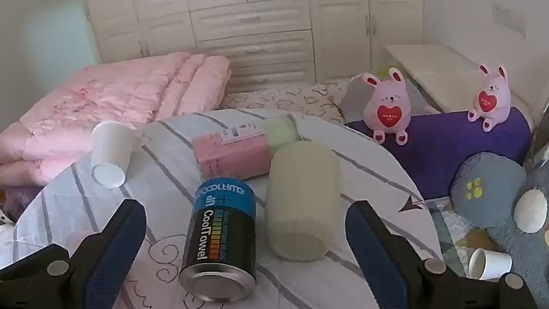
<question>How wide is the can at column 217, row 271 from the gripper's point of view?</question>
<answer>Approximately 6cm</answer>
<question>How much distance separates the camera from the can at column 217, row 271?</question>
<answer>Approximately 22cm</answer>
